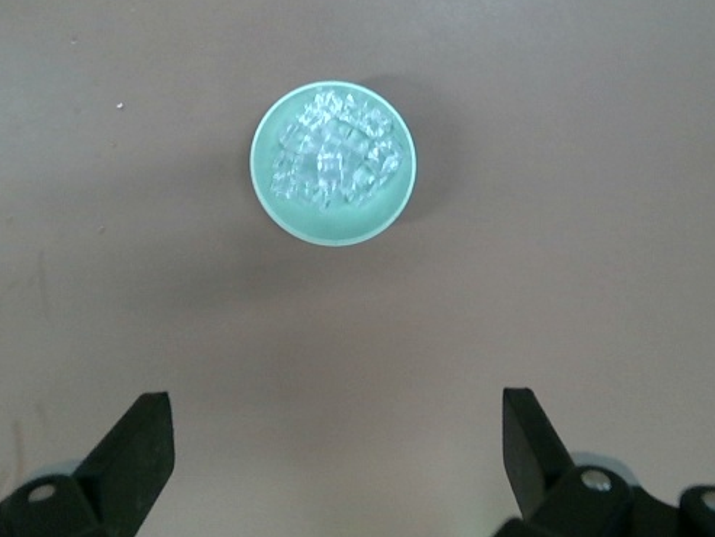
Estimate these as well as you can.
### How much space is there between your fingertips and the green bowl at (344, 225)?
~32.3 cm

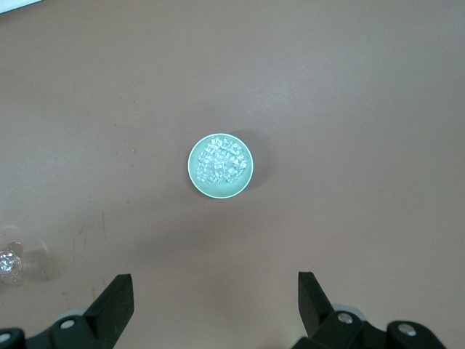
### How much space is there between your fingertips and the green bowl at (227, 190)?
~44.1 cm

